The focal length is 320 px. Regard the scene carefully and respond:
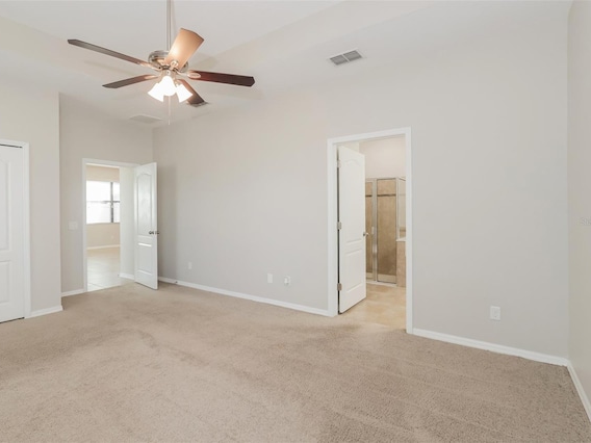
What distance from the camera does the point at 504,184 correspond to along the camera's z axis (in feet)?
9.73

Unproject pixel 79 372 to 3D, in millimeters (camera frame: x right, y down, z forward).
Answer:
(-1752, 1226, 2529)

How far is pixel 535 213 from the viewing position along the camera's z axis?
284cm

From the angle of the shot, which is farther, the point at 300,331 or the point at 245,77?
the point at 300,331

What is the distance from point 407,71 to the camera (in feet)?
11.2

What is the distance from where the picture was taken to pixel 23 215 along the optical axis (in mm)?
3804

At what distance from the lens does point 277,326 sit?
3657 millimetres

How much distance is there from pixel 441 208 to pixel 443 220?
5.0 inches

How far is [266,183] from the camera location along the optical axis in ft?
14.9

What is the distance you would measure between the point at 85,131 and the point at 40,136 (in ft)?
3.89

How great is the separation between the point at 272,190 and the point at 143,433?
3165 millimetres

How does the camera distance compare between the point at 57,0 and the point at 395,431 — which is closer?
the point at 395,431

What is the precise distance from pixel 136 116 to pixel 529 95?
527 centimetres

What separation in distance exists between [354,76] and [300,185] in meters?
1.44

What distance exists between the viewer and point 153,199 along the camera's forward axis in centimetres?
532

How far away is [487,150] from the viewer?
3.03 m

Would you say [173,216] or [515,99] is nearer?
[515,99]

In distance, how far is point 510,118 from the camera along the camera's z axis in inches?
116

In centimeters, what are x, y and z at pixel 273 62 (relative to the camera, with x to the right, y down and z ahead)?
(-24, -171, 343)

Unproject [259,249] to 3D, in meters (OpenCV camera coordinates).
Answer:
(-0.53, 0.40, 4.64)

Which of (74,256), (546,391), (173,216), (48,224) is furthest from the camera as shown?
(173,216)

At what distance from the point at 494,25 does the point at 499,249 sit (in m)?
1.97

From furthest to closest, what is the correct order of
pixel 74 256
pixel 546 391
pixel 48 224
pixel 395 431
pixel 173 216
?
pixel 173 216
pixel 74 256
pixel 48 224
pixel 546 391
pixel 395 431
